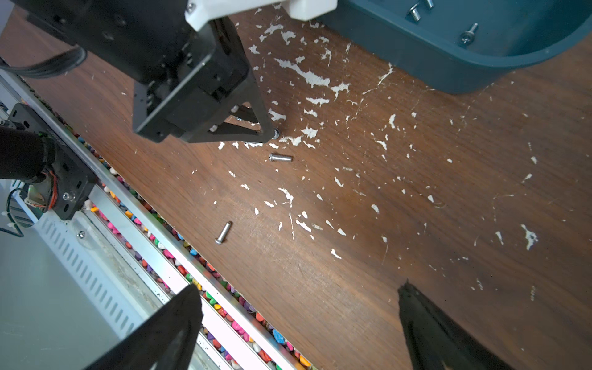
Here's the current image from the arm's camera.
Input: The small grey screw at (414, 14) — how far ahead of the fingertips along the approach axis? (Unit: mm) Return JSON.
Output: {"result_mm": 177}
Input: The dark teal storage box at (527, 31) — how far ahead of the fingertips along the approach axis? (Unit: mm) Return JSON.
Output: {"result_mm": 145}
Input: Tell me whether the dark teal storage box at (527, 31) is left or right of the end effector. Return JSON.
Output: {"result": "right"}
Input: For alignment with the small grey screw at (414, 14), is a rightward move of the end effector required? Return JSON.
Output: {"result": true}
